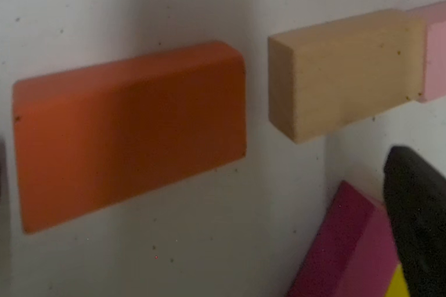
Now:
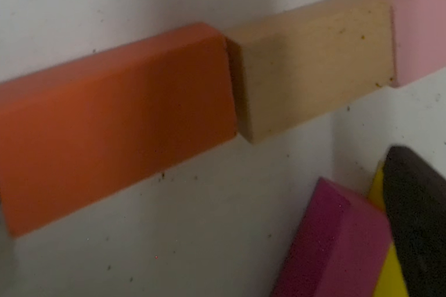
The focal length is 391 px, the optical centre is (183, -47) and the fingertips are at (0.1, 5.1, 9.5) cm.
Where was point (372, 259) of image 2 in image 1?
[385, 265]
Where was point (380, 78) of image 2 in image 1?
[410, 91]
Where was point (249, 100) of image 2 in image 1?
[297, 101]
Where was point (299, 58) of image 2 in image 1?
[343, 66]
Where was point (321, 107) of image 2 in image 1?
[358, 113]
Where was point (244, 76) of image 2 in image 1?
[294, 80]
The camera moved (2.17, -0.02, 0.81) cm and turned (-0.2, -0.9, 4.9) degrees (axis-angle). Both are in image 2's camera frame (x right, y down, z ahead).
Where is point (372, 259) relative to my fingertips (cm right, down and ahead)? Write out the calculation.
Same point in image 1: (385, 265)
Lens distortion: small
Without the rotation = (385, 265) rotated by (0.2, 0.9, -4.9) degrees = (418, 247)
Parallax in x = 418 − 372 = 46 px
Pixels from centre = 418 − 183 = 235 px
Depth = (focal length × move right − pixels from centre × move ahead) / parallax = (391 × 2.17 − 235 × 0.81) / 46 = (848.47 − 190.35) / 46 = 658.12 / 46 = 14.3 cm
Right of the camera ≈ 6.9 cm
Down from the camera ≈ 10.5 cm
Offset = (right, down, depth) − fingertips = (6.9, 10.5, 14.3) − (0.1, 5.1, 9.5) = (6.8, 5.4, 4.8) cm
Would closing now pinch that exact spot? no
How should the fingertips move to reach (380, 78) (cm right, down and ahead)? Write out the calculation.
Same point in image 1: (410, 91)
Lens distortion: small
Without the rotation = (410, 91) rotated by (0.2, 0.9, -4.9) degrees = (429, 70)
Parallax in x = 429 − 380 = 49 px
Pixels from centre = 429 − 183 = 246 px
Depth = (focal length × move right − pixels from centre × move ahead) / parallax = (391 × 2.17 − 246 × 0.81) / 49 = (848.47 − 199.26) / 49 = 649.21 / 49 = 13.2 cm
Right of the camera ≈ 6.6 cm
Down from the camera ≈ 3.9 cm
Offset = (right, down, depth) − fingertips = (6.6, 3.9, 13.2) − (0.1, 5.1, 9.5) = (6.5, -1.2, 3.7) cm
Would closing now pinch that exact spot? no
